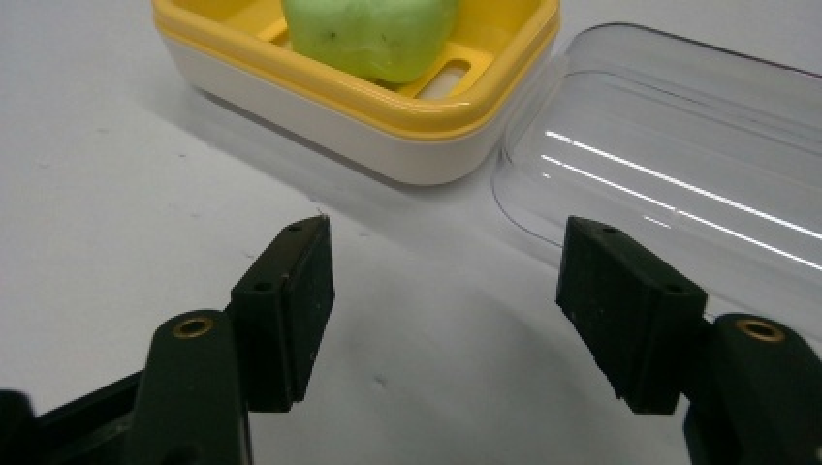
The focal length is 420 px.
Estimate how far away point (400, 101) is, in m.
0.114
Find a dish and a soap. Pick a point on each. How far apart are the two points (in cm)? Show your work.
Dish: at (318, 107), depth: about 12.7 cm
Soap: at (373, 33), depth: about 13.3 cm
Difference in the image plane: about 3.0 cm
Depth difference = 13.3 - 12.7 = 0.6 cm
Total distance = sqrt(difference in the image plane^2 + depth difference^2) = sqrt(3.0^2 + 0.6^2) = 3.1 cm
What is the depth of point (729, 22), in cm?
20.5
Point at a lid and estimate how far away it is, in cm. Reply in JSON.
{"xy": [679, 165], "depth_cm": 14.9}
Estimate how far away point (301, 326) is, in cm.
7.3
